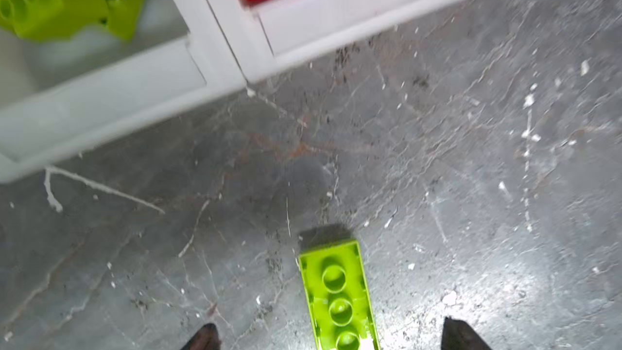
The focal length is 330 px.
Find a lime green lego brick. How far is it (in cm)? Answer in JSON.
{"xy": [332, 266], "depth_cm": 16.5}
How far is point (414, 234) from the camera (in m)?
0.181
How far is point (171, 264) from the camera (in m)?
0.176
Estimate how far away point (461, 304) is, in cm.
18.1
